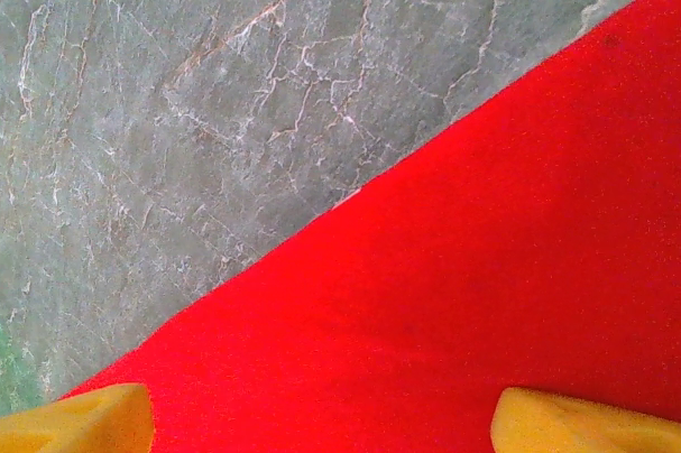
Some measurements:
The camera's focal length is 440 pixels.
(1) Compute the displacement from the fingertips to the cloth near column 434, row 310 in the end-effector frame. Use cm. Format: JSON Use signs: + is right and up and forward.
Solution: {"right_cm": 2.2, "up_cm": 2.0, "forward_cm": 0.6}
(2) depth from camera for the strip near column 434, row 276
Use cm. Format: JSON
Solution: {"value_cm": 8.9}
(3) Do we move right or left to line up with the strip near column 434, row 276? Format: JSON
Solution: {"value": "right"}
